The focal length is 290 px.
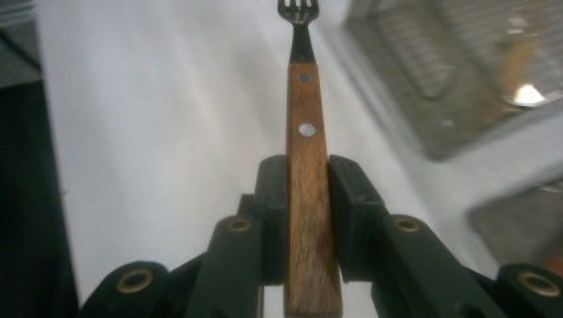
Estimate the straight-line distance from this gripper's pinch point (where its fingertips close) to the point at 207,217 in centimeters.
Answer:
9.6

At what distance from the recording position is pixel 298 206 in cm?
7.8

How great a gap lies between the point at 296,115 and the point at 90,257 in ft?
0.519

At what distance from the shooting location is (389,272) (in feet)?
0.202

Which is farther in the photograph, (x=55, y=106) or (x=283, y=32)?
(x=283, y=32)

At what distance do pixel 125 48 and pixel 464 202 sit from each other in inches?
11.09

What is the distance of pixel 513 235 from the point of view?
0.620 ft

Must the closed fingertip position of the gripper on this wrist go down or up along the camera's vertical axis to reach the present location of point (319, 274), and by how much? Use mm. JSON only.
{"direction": "down", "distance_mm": 21}

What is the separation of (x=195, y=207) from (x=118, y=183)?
0.054 metres

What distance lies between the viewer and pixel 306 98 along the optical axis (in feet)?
0.318

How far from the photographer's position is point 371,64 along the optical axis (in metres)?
0.237

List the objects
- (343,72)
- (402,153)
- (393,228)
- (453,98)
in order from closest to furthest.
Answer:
(393,228) < (453,98) < (402,153) < (343,72)

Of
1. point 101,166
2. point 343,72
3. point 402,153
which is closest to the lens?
point 101,166

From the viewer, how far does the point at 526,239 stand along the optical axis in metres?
0.189

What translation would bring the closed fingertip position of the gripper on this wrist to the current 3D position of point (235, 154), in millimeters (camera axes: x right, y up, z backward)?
(-41, 10, -90)

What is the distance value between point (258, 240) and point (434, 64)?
0.554 ft

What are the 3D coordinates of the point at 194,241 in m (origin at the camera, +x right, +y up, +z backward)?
(-0.053, -0.051, -0.177)

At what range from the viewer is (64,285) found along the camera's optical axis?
0.202 metres

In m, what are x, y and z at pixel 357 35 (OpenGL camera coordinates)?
(0.064, 0.104, -0.240)

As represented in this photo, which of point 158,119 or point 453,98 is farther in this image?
point 158,119

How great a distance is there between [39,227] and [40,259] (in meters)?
0.023

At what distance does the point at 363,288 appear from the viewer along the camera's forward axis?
174mm

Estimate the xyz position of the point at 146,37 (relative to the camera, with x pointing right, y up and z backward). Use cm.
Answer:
(-11.1, 10.1, -23.7)

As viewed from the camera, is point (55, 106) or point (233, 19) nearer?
point (55, 106)

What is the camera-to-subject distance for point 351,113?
22.3 centimetres

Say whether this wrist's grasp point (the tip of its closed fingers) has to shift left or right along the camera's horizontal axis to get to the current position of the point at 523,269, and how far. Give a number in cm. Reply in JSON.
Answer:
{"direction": "right", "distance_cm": 4.0}

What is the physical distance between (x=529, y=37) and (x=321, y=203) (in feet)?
1.031
